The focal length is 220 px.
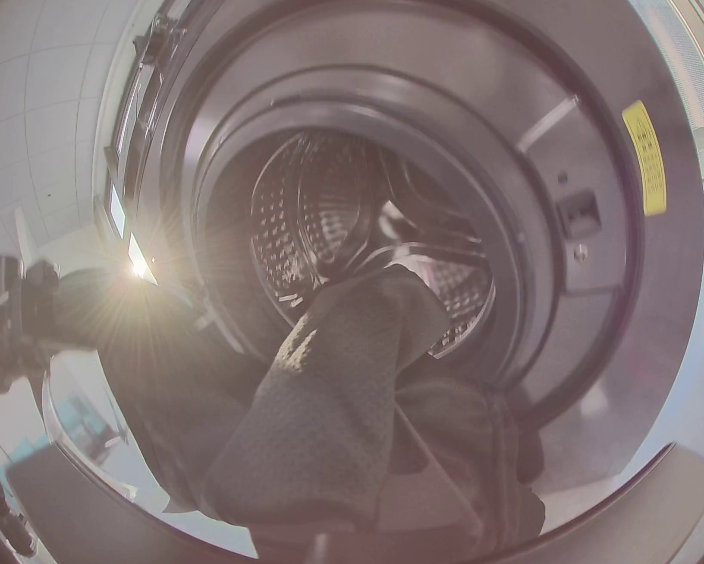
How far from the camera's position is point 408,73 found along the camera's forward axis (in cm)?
8.4

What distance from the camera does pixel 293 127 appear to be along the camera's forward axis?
0.378ft

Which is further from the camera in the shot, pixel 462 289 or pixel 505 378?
pixel 462 289

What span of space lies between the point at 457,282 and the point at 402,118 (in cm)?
39.2

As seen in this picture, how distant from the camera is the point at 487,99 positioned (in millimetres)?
75

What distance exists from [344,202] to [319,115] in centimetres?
34.6

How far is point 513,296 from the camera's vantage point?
11.2cm

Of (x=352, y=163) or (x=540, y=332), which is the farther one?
(x=352, y=163)

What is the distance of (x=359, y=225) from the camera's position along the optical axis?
446 millimetres

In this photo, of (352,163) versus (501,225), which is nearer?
(501,225)

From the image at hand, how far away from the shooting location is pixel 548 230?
90mm

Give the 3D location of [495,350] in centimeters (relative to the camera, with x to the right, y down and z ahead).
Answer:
(9.8, 4.9, 13.5)

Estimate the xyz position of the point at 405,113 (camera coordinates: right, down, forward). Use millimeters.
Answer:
(26, -83, 92)

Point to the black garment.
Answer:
(333, 404)

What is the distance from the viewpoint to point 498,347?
0.132 meters

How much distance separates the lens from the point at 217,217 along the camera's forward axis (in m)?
0.211

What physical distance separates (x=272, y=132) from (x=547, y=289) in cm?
19.4

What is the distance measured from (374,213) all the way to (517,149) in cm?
34.5
